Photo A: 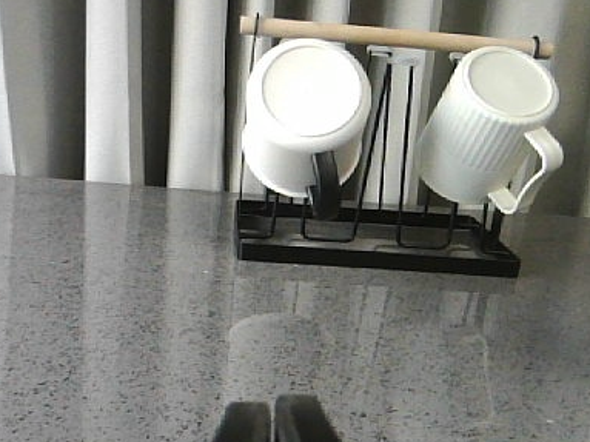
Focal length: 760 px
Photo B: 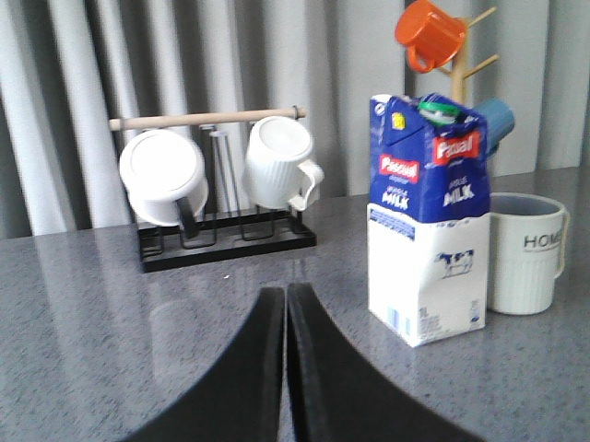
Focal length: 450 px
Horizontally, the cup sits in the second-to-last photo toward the right.
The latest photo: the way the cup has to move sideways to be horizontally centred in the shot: left.
